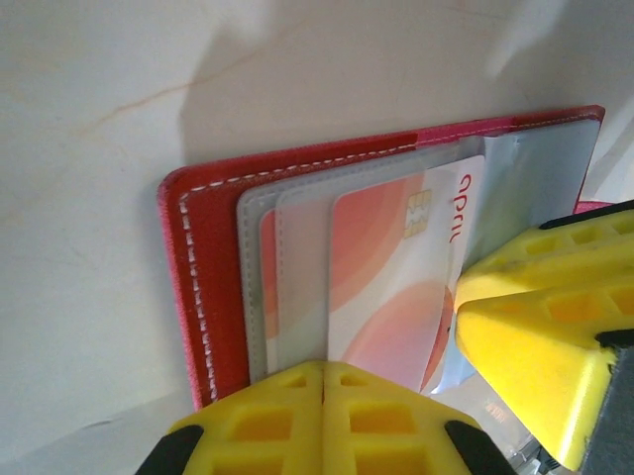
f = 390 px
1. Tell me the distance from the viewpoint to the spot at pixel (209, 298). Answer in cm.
7.1 centimeters
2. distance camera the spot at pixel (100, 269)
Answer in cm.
6.2 centimeters
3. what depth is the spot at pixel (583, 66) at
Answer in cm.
13.1 centimeters
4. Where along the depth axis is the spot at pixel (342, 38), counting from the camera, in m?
0.072 meters
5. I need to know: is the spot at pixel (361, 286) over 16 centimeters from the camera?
No
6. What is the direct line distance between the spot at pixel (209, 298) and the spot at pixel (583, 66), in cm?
14.3 centimeters
